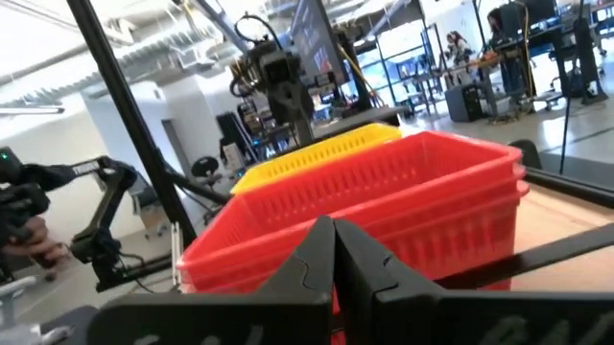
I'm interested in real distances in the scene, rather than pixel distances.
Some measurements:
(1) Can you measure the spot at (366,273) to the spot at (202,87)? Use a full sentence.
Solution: From the spot at (366,273) to the spot at (202,87) it is 534.2 centimetres.
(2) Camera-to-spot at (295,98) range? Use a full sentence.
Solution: The camera sees the spot at (295,98) at a depth of 52.4 centimetres.
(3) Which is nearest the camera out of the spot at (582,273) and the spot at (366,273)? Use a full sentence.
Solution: Looking at the spot at (582,273) and the spot at (366,273), the camera sits closer to the spot at (366,273).
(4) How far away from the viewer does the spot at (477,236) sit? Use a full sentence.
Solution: The z-distance from the camera to the spot at (477,236) is 13.2 centimetres.
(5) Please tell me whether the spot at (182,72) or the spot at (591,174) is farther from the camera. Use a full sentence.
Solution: Out of the spot at (182,72) and the spot at (591,174), the one further from the camera is the spot at (182,72).
